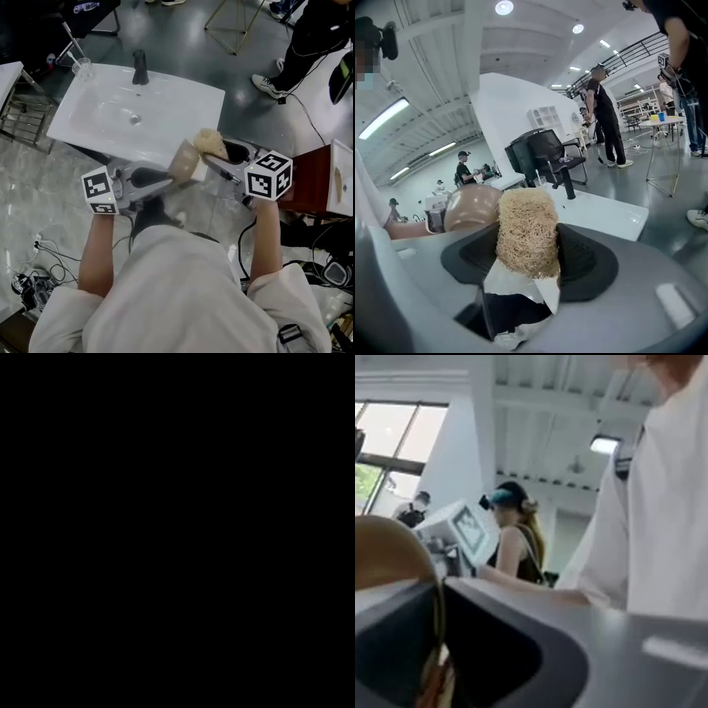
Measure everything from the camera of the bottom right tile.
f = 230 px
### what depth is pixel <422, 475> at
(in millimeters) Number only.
3702

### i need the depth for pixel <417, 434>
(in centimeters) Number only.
426.3

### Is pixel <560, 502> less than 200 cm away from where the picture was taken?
No

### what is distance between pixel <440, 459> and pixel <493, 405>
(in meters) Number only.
2.219

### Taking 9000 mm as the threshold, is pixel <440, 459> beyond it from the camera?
No

